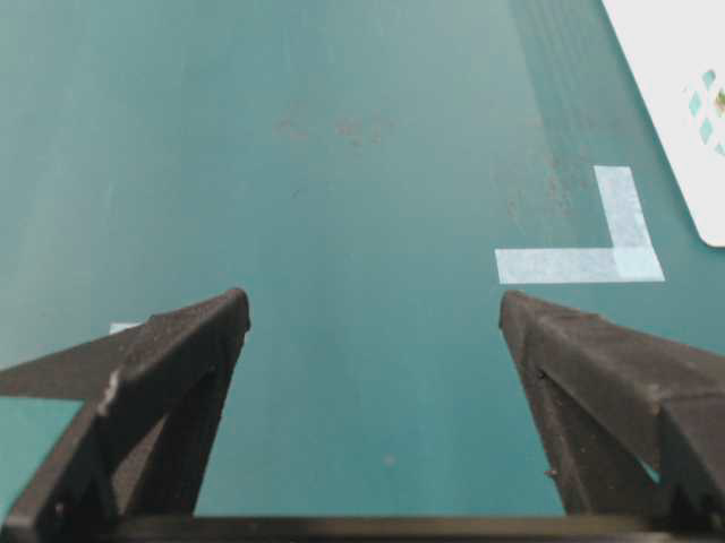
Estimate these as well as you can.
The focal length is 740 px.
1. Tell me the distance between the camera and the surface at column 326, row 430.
0.268 m
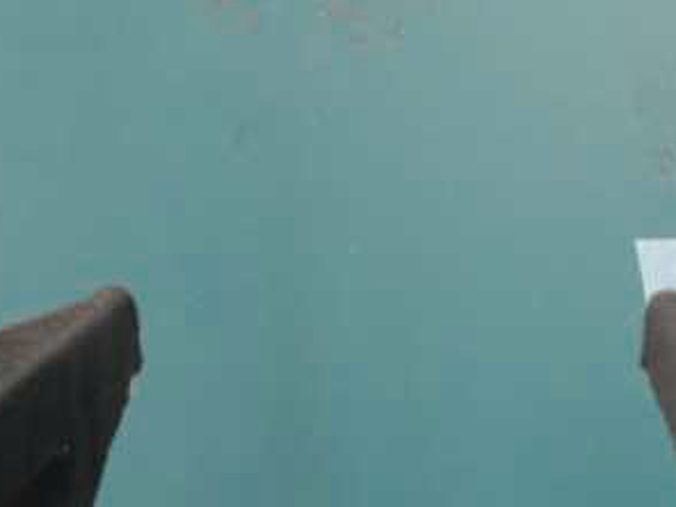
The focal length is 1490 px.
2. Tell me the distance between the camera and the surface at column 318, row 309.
0.307 m
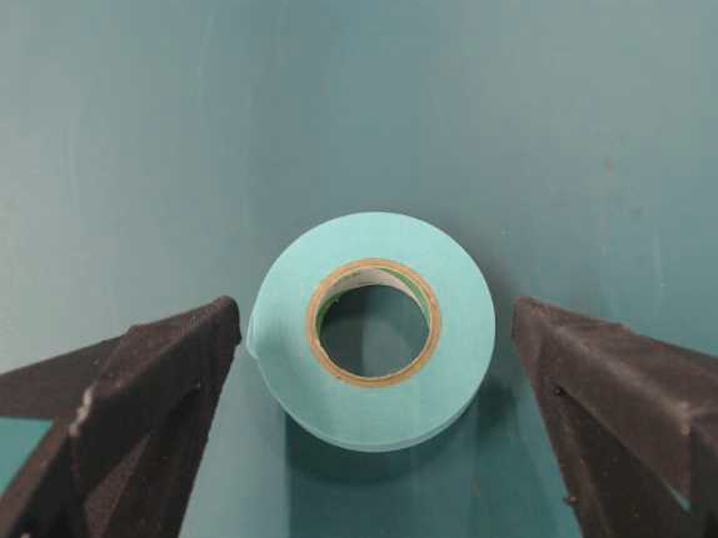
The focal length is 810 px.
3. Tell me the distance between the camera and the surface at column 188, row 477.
0.128 m
